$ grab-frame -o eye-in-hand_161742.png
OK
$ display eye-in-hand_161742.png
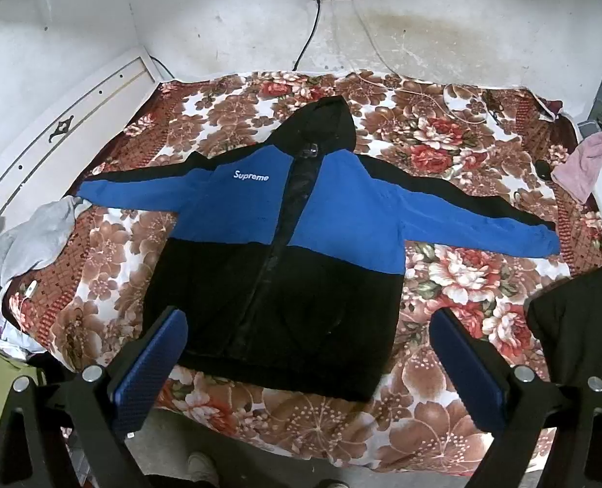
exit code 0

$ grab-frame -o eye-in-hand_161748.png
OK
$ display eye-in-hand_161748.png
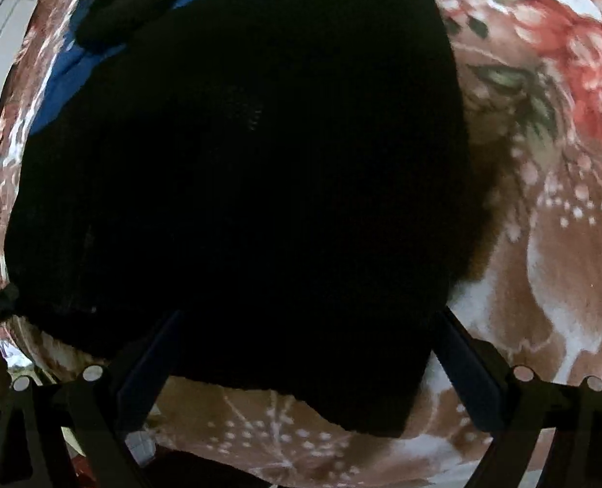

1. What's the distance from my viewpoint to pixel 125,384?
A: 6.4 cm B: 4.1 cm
A
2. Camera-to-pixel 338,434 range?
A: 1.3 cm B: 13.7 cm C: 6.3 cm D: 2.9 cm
B
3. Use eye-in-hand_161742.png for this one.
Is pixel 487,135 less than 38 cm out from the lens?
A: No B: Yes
A
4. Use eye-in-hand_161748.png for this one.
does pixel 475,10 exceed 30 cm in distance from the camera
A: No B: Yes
A
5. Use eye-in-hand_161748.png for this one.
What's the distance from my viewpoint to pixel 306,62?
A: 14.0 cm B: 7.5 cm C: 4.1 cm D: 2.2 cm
A
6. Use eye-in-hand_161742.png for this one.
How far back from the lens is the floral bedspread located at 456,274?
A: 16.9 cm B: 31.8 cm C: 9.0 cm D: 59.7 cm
D
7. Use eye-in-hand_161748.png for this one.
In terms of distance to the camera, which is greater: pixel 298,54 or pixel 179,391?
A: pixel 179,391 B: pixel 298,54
A
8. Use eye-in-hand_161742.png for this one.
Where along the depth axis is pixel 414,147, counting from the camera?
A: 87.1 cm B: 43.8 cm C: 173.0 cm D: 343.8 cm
A
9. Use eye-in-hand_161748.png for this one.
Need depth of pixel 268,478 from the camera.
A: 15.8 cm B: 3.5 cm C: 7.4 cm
A
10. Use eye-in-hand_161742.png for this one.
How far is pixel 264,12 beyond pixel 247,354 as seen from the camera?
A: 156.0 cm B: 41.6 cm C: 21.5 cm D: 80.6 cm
B
